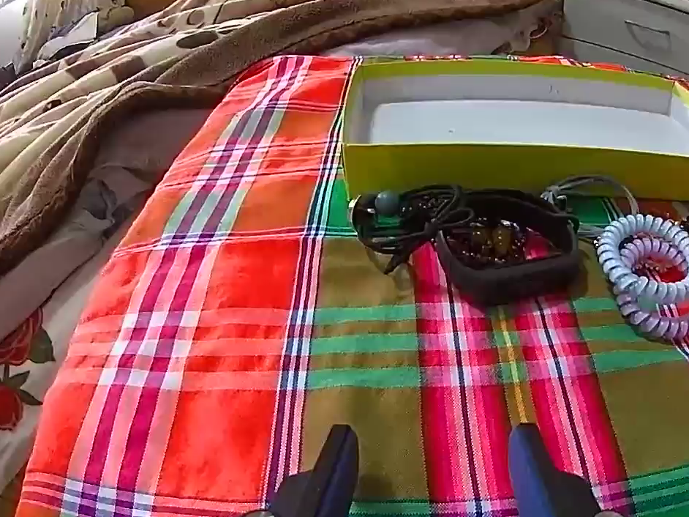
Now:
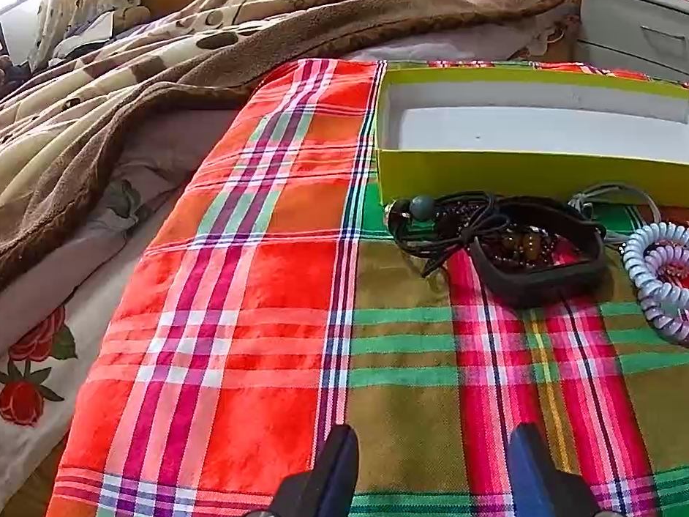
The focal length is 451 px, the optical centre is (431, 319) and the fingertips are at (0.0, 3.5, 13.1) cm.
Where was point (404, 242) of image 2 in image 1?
[369, 238]
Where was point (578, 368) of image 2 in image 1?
[548, 367]
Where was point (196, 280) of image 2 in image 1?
[160, 281]
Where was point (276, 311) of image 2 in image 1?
[237, 311]
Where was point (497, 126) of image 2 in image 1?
[472, 120]
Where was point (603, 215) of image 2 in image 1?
[578, 208]
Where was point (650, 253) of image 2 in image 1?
[626, 245]
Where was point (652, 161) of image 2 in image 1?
[629, 151]
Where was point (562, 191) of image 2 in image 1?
[535, 184]
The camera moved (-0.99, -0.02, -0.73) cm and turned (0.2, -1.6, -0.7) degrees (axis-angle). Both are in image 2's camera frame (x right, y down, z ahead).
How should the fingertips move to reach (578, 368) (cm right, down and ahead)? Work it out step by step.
In image 1: (548, 367)
Lens distortion: too large to triangulate
Estimated depth ≈ 17.2 cm
Right of the camera ≈ 5.9 cm
Down from the camera ≈ 2.0 cm
Offset = (right, down, depth) − fingertips = (5.9, 2.0, 17.2) − (0.0, 3.5, 13.1) = (5.9, -1.5, 4.1) cm
Between the fingers? no
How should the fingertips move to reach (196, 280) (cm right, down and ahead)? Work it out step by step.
In image 1: (160, 281)
Lens distortion: too large to triangulate
Estimated depth ≈ 20.2 cm
Right of the camera ≈ -11.7 cm
Down from the camera ≈ -1.9 cm
Offset = (right, down, depth) − fingertips = (-11.7, -1.9, 20.2) − (0.0, 3.5, 13.1) = (-11.7, -5.4, 7.1) cm
Between the fingers? no
